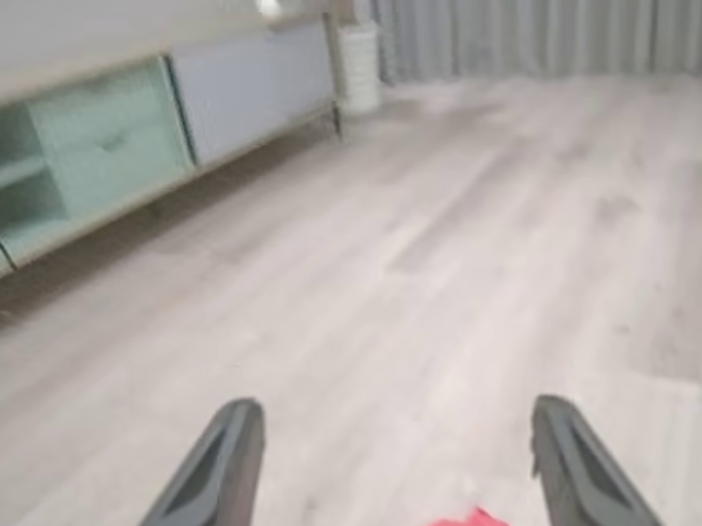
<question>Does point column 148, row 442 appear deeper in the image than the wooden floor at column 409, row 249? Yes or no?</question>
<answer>no</answer>
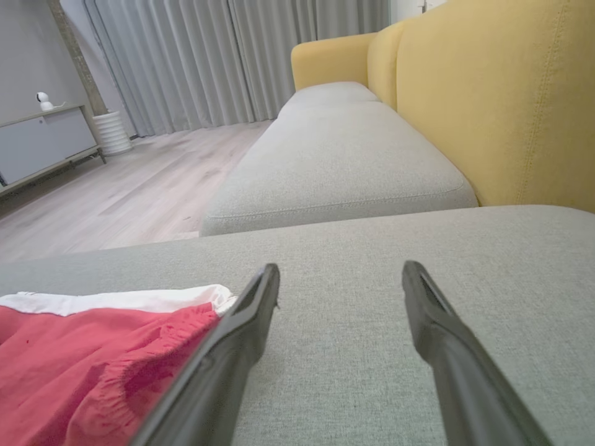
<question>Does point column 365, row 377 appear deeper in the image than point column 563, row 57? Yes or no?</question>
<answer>no</answer>
